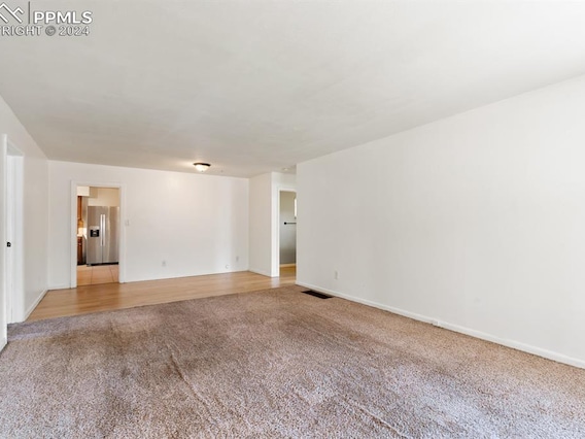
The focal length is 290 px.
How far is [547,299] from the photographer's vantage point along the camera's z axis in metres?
2.55

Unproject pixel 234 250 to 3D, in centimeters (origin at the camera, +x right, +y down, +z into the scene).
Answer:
(-143, 77, 727)

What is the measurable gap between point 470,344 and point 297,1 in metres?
3.15

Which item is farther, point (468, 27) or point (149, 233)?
point (149, 233)

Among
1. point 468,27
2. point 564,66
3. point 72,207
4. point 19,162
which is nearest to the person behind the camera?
point 468,27

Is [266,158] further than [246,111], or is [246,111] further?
[266,158]

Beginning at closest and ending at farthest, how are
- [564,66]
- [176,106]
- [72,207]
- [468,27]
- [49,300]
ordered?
1. [468,27]
2. [564,66]
3. [176,106]
4. [49,300]
5. [72,207]

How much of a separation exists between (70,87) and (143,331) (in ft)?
7.90

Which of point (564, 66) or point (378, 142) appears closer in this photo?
point (564, 66)

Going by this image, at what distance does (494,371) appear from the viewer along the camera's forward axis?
7.58 ft

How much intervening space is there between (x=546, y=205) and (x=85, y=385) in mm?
3902

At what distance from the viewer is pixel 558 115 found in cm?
249

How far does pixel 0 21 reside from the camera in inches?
67.0

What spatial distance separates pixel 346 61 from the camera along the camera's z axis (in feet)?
6.93

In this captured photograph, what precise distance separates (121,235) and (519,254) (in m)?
6.32

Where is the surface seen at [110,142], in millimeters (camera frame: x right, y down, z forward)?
(-2554, -1079, 4144)

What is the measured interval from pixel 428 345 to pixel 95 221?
9.27 meters

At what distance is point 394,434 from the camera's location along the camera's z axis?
5.26ft

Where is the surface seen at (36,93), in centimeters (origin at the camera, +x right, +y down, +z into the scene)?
(-225, -111, 259)

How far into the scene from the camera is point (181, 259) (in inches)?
259

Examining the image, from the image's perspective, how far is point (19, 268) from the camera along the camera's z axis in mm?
3469

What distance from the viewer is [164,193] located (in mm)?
6367

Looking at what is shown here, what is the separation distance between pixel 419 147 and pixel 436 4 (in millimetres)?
2157
